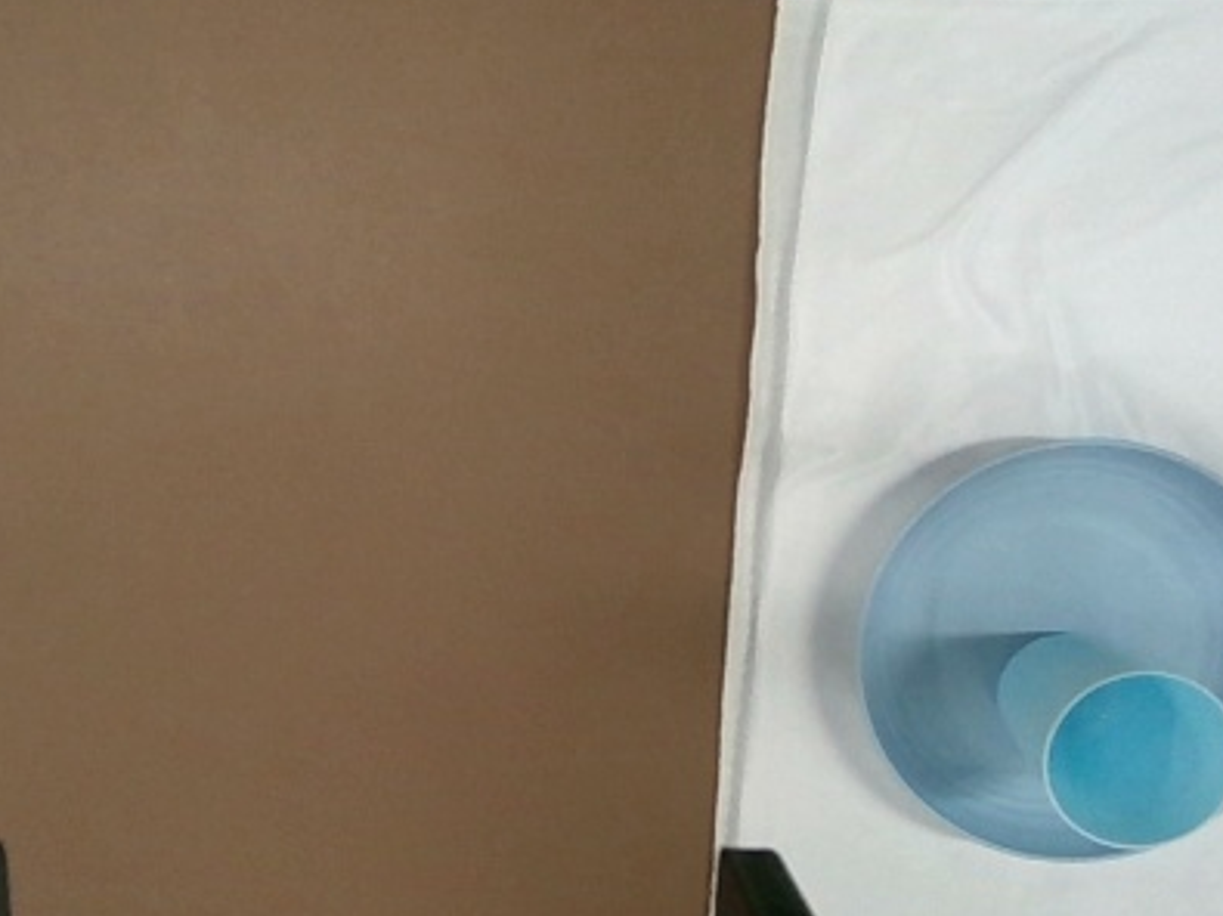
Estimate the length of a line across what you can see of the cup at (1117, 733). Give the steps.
Actual size ≈ 7.4 cm
Opposite edges: (1078, 831), (1144, 668)
Size in pixels = √((1144 − 1078)² + (831 − 668)²) = 176 px
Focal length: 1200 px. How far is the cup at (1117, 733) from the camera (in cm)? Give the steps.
Depth = focal length × actual size ÷ size in pixels = 1200 × 7.4 ÷ 176 = 50.5 cm
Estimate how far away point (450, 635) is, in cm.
59.4
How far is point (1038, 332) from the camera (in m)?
0.547
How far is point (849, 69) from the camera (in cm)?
54.3
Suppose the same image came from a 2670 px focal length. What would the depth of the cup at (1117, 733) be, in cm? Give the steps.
Depth = focal length × actual size ÷ size in pixels = 2670 × 7.4 ÷ 176 = 112.3 cm
